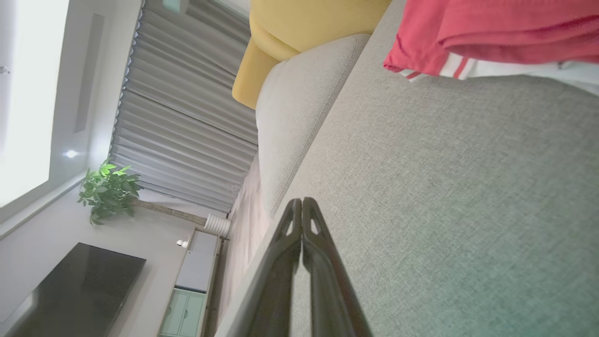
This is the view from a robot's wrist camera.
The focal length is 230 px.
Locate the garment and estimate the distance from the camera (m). (x=491, y=35), 0.1 m
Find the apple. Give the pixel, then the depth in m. No apple in view, so I can't say.
